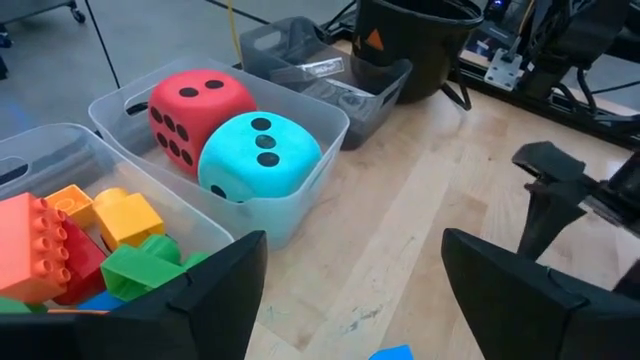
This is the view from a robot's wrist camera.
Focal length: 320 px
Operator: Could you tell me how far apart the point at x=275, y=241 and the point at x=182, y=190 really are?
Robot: Somewhere around 8.8 centimeters.
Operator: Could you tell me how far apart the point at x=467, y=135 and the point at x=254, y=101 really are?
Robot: Somewhere around 31.3 centimeters.
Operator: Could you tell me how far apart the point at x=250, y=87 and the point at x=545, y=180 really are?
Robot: Somewhere around 27.6 centimeters.
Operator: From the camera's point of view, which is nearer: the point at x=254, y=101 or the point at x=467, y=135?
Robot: The point at x=254, y=101 is closer to the camera.
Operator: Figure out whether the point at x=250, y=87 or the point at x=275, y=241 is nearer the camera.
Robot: The point at x=275, y=241 is nearer.
